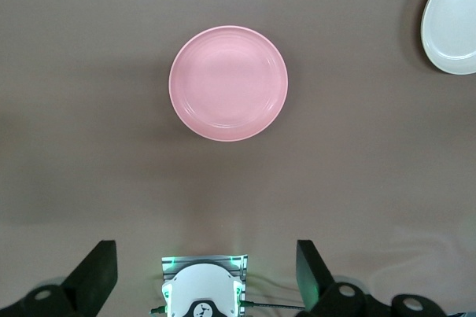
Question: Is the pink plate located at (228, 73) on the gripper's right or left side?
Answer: right

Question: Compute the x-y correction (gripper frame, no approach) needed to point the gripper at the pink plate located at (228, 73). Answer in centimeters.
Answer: 1.3 centimeters to the right, then 13.0 centimeters up

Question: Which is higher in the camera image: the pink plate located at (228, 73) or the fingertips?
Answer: the pink plate located at (228, 73)

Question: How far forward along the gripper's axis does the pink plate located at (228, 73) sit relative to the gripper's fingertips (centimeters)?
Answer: 37.1 centimeters

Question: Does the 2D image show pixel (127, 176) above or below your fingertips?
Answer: above

